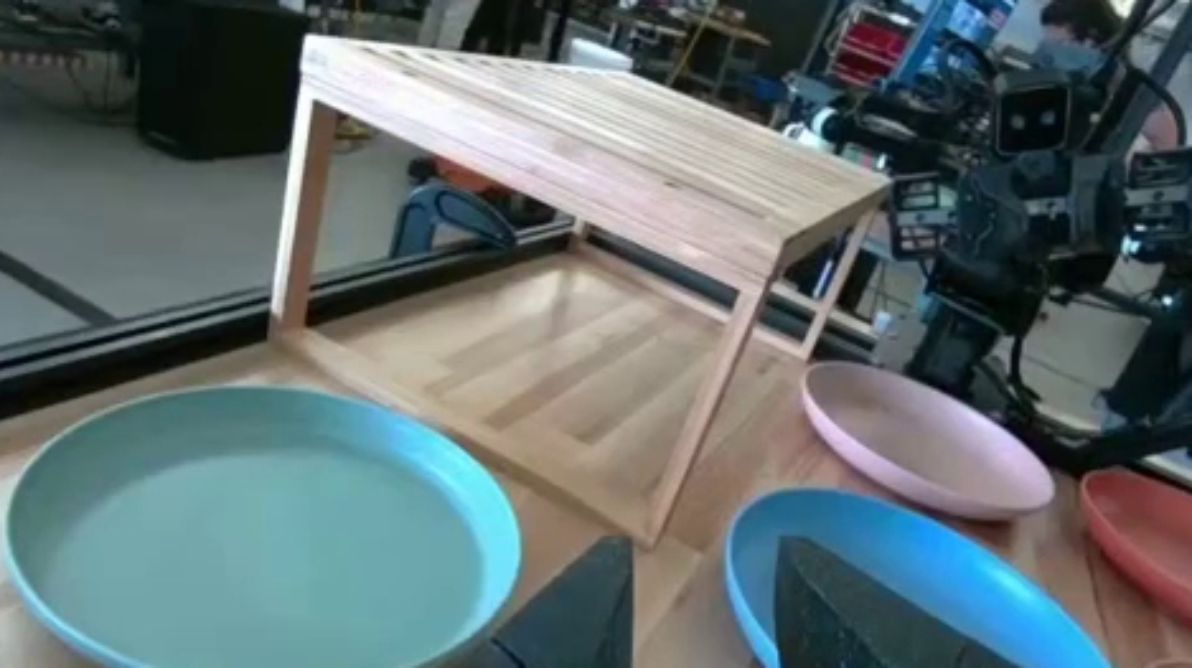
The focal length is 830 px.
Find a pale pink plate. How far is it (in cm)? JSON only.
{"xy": [923, 445], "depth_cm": 64.6}
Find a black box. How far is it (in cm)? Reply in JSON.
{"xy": [217, 90], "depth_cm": 304.1}
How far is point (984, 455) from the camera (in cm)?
64.5
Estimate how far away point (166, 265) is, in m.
2.350
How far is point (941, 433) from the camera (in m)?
0.674
